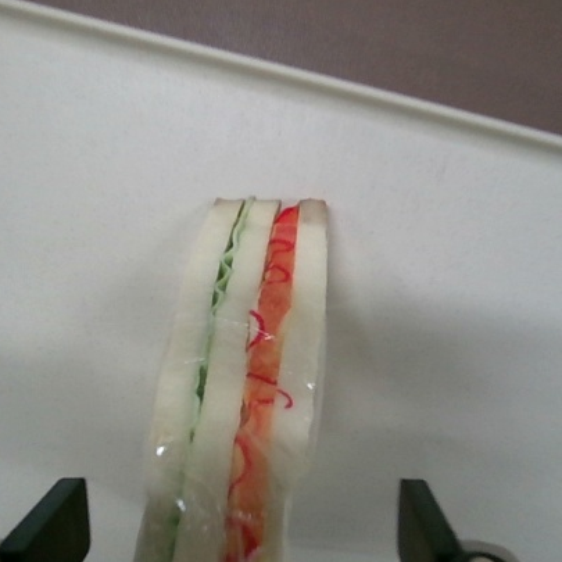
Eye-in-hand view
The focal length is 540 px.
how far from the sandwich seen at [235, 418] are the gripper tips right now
2.4 centimetres
